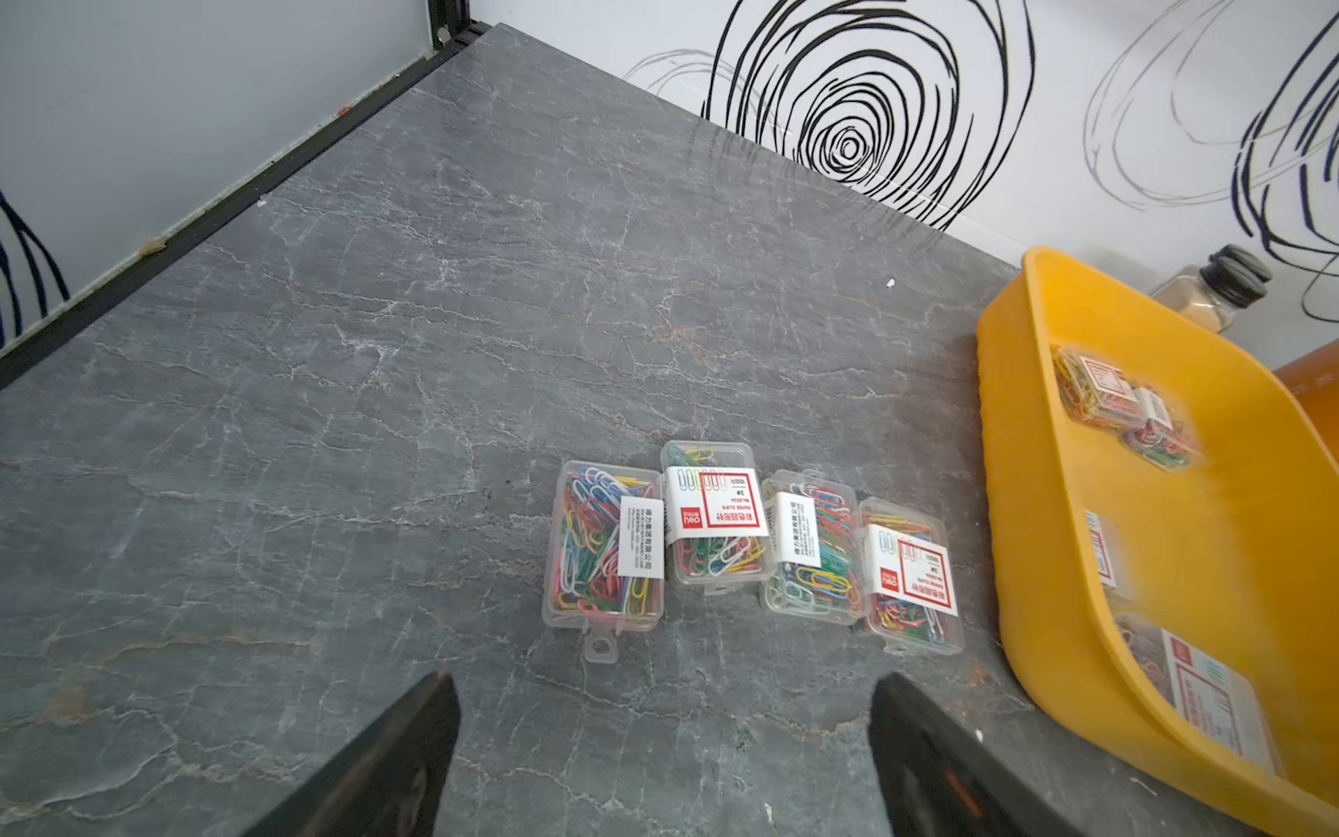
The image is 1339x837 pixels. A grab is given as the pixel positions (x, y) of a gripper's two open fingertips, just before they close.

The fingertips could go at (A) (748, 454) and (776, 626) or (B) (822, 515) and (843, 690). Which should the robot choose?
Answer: A

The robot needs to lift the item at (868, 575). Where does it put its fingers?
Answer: [[715, 614], [764, 466]]

